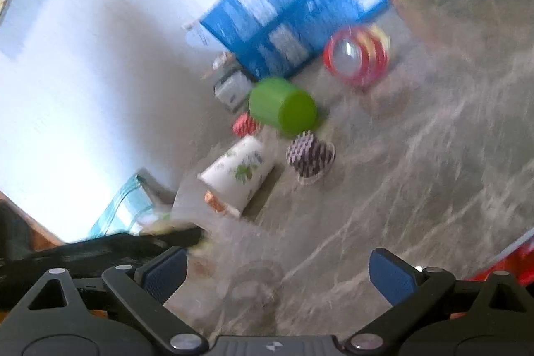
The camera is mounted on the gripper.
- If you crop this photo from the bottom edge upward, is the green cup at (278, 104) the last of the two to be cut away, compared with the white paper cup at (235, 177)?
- Yes
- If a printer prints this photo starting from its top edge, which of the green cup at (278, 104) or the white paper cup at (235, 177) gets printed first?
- The green cup
